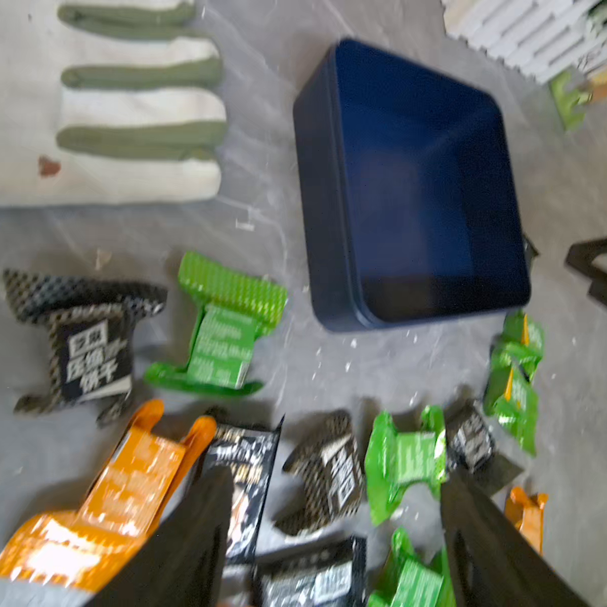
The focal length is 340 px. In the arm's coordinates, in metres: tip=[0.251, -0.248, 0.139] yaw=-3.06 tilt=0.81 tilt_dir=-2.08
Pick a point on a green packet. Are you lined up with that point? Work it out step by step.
Green packet: at (239, 302)
Where the gripper would land if lowered vertically: (226, 421)
Error right in the picture ≈ 0.009 m
Error up in the picture ≈ 0.068 m
Picture right, in the arm's axes = (cos(yaw), sin(yaw)) = (cos(-3.06), sin(-3.06)) = (-0.997, -0.082)
Picture up, in the arm's axes = (-sin(yaw), cos(yaw)) = (0.082, -0.997)
Move = error right × picture right + error up × picture up = 0.009 × (-0.997, -0.082) + 0.068 × (0.082, -0.997) = (-0.003, -0.069) m
Goal = tip + move = (0.251, -0.248) + (-0.003, -0.069) = (0.248, -0.317) m
Length of the move = √((-0.003)² + (-0.069)²) = 0.069 m
Lined up (within 0.02 m)? 0.069 ≥ 0.02, so no
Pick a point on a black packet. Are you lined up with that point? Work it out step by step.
Black packet: at (313, 576)
Where the gripper would land if lowered vertically: (226, 421)
Error right in the picture ≈ 0.058 m
Error up in the picture ≈ -0.091 m
Picture right, in the arm's axes = (cos(yaw), sin(yaw)) = (cos(-3.06), sin(-3.06)) = (-0.997, -0.082)
Picture up, in the arm's axes = (-sin(yaw), cos(yaw)) = (0.082, -0.997)
Move = error right × picture right + error up × picture up = 0.058 × (-0.997, -0.082) + (-0.091) × (0.082, -0.997) = (-0.065, 0.086) m
Goal = tip + move = (0.251, -0.248) + (-0.065, 0.086) = (0.186, -0.162) m
Length of the move = √((-0.065)² + 0.086²) = 0.108 m
Lined up (within 0.02 m)? 0.108 ≥ 0.02, so no
